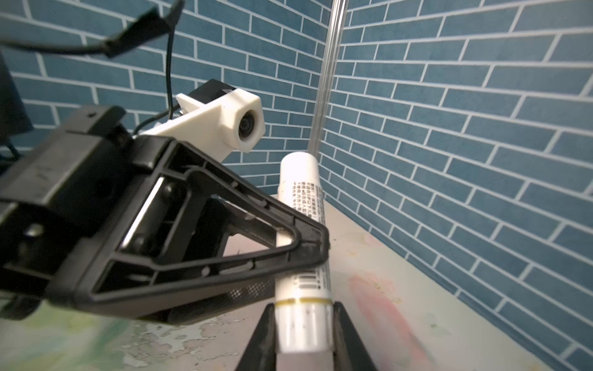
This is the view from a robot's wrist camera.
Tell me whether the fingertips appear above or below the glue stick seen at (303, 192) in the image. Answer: Below.
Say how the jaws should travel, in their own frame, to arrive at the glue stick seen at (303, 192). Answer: 0.002 meters to the right, 0.040 meters up and 0.035 meters forward.
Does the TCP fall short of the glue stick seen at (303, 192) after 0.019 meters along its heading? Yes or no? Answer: Yes.
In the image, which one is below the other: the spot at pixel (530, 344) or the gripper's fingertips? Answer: The spot at pixel (530, 344).
